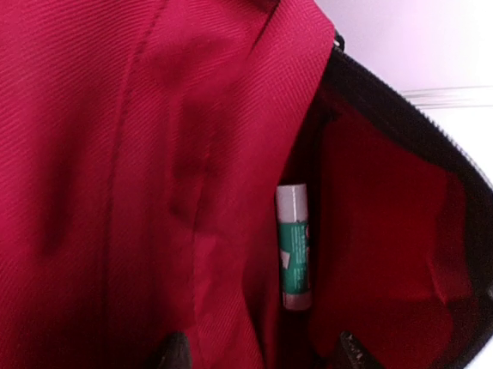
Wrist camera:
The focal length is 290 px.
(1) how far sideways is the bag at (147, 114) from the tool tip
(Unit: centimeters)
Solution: 3.6cm left
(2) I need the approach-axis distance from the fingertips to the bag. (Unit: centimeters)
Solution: about 2.6cm
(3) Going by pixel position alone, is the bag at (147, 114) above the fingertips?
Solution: yes
